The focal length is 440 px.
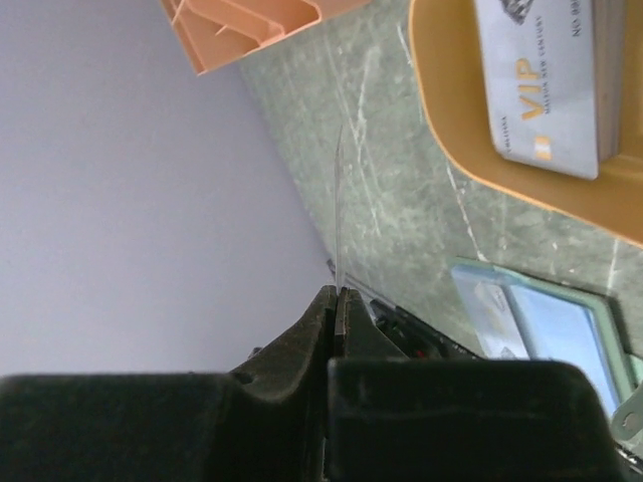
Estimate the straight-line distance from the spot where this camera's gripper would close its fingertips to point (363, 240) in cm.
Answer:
44.5

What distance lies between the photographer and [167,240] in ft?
2.512

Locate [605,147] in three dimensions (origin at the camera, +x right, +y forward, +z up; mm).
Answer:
(117, 169, 39)

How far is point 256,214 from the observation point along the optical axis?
806mm

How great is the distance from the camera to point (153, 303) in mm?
774

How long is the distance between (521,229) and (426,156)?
0.099 m

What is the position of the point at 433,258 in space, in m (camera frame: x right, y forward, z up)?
(0.109, 0.417, -0.017)

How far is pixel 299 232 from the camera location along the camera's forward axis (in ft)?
2.743

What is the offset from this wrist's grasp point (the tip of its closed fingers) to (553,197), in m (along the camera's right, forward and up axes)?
(0.094, 0.033, 0.037)

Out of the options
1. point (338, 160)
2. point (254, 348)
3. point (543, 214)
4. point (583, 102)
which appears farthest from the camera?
point (254, 348)

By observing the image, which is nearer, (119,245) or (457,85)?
(457,85)

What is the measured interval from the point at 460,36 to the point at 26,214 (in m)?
0.712

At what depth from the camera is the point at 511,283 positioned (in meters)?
0.297

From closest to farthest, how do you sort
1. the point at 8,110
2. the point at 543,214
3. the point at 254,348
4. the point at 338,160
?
the point at 543,214 < the point at 338,160 < the point at 8,110 < the point at 254,348

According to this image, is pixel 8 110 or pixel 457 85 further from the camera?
pixel 8 110

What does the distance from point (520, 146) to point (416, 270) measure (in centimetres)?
28.8

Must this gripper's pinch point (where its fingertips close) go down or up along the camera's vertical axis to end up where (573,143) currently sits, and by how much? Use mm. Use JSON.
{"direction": "up", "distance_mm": 58}

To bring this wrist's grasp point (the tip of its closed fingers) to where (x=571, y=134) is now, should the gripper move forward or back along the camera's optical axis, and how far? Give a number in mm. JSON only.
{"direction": "forward", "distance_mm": 20}

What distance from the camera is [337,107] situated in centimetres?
44.7

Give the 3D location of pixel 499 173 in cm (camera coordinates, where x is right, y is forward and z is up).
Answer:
(8.9, 21.0, 3.4)

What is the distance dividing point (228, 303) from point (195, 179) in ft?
0.758

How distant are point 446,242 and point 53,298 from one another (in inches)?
25.29

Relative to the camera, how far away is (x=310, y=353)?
0.085 meters

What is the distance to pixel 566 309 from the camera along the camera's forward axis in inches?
10.03

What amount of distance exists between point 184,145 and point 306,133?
272mm

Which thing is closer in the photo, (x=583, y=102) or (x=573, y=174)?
(x=583, y=102)

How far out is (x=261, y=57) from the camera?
1.929ft
